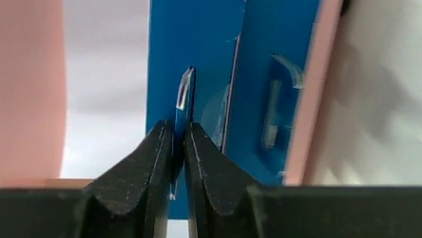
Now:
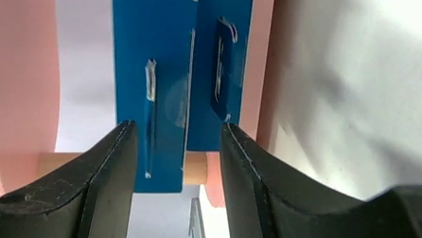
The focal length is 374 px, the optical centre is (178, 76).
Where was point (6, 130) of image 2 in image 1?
[11, 167]
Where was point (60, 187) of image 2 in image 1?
on the gripper
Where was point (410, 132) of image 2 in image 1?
out of view
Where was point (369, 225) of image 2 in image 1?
on the gripper
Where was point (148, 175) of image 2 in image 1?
moved
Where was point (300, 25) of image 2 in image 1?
[365, 61]
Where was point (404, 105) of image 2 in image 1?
out of view
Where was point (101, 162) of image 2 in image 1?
on the gripper
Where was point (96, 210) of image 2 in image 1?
on the gripper
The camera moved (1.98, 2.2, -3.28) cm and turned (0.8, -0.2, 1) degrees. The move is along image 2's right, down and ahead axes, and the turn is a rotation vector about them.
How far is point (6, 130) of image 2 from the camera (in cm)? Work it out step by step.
Match in image 1: (11, 167)
Lens distortion: small
With the camera's turn undone = (11, 167) rotated by (-0.8, 0.2, -1) degrees = (14, 175)
Disparity in y = 175 - 130 = 45 px
Pixels from centre = 175 - 76 = 99 px
Depth = (focal length × move down - pixels from centre × move ahead) / disparity = (374 × 2.2 - 99 × (-3.28)) / 45 = (822.8 - (-324.72)) / 45 = 1147.52 / 45 = 25.5 cm
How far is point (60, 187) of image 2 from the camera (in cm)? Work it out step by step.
Match in image 1: it moves with the camera, so can't triangulate
Depth ≈ 8.1 cm
